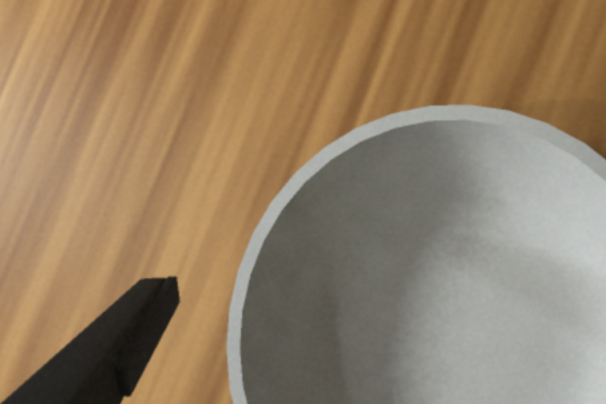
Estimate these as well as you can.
The off-center distance of the bowl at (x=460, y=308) from the gripper centerline is 0.9cm to the right.
To grasp the spot at (x=111, y=31), the jaws have to slide left.
The along-axis distance from the fingertips to the bowl works out to 2.3cm.
